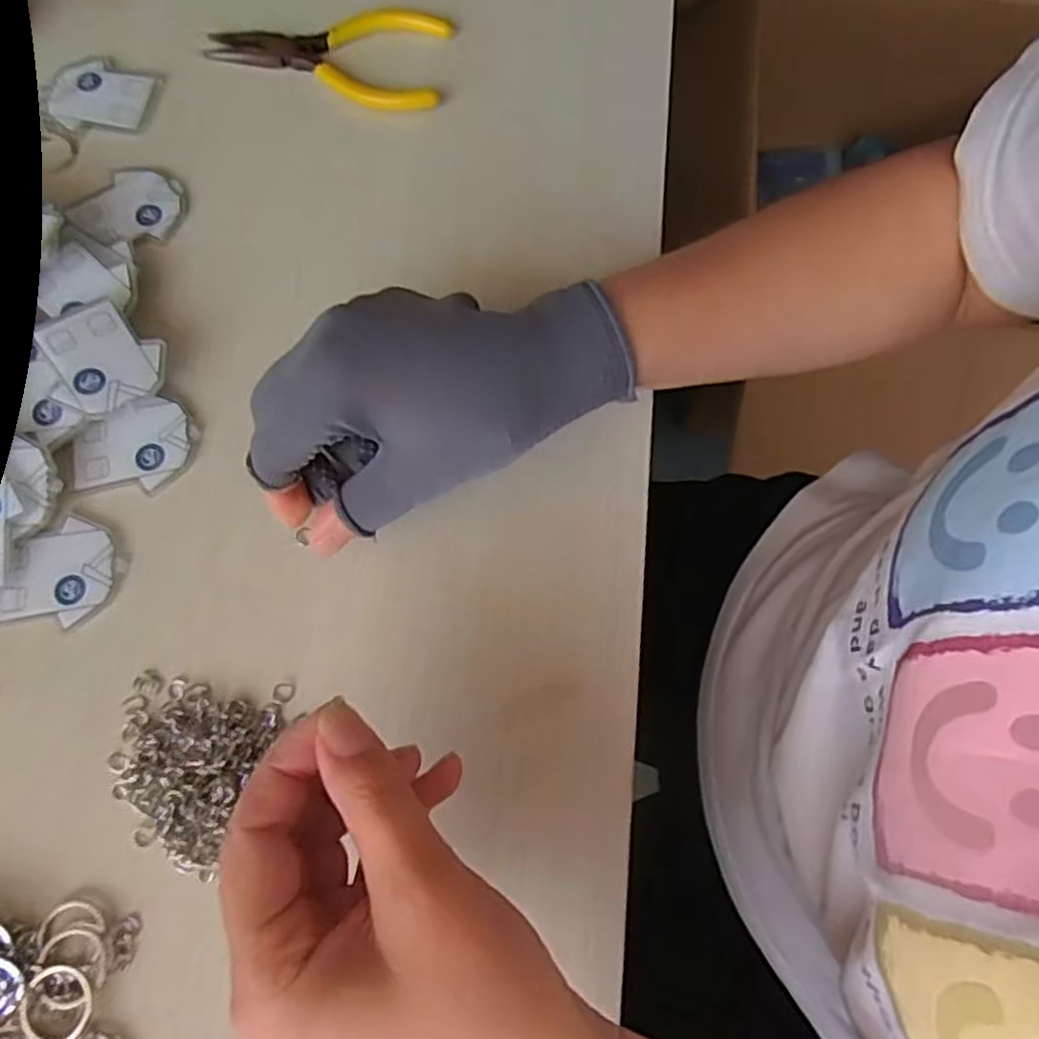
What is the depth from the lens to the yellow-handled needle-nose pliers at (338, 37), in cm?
38.5
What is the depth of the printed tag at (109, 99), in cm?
37.9
